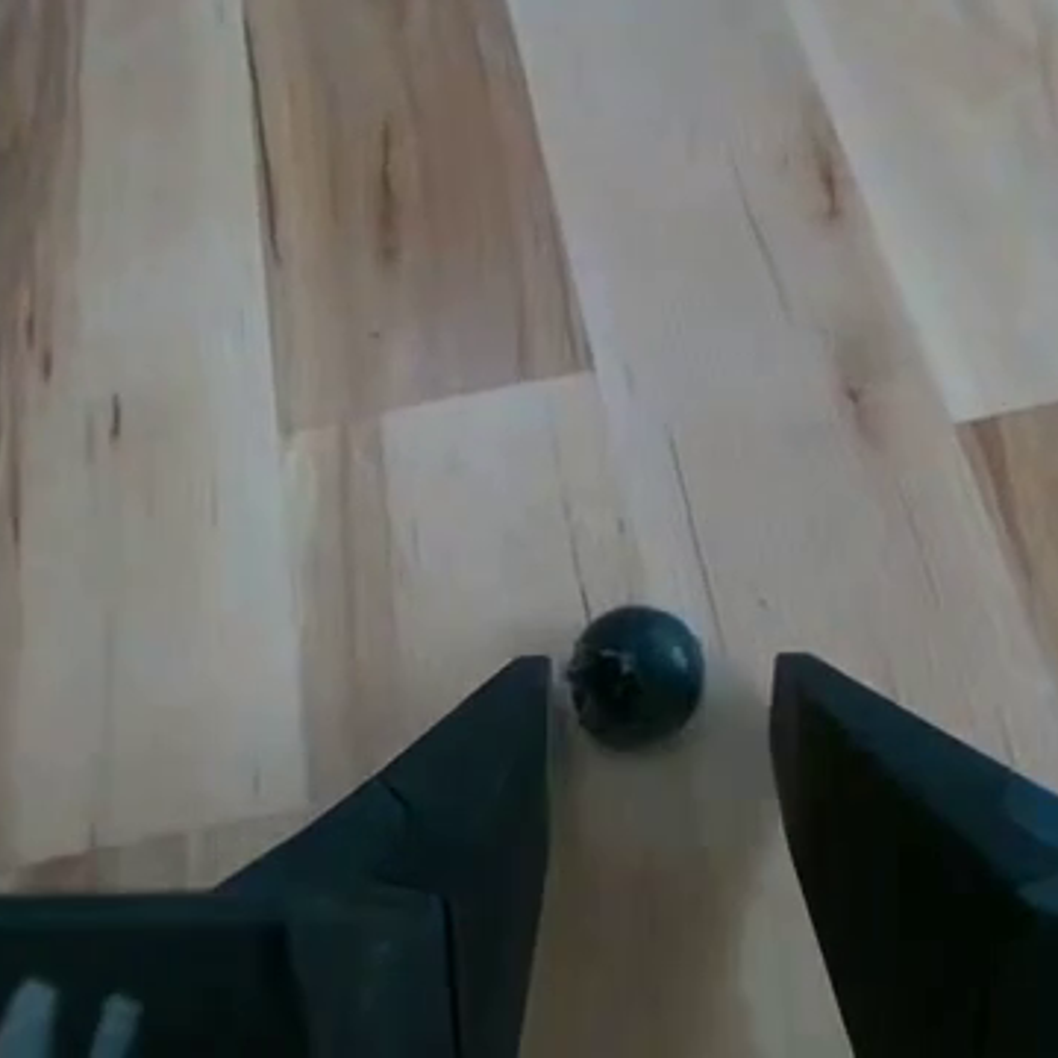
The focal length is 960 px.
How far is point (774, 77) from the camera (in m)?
0.153
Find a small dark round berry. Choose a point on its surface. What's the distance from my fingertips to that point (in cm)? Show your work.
Where the fingertips would meet: at (678, 698), depth ≈ 10.9 cm
Small dark round berry: at (639, 674), depth ≈ 10.5 cm
Ahead = object depth − fingertip depth = 10.5 − 10.9 = -0.4 cm
Right of the fingertips ≈ -0.5 cm
Down from the fingertips ≈ -0.3 cm
Straight-line distance = √(ahead² + right² + down²) = √((-0.4)² + (-0.5)² + (-0.3)²) = 0.7 cm
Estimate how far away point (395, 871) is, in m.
0.061
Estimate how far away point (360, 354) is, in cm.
13.6
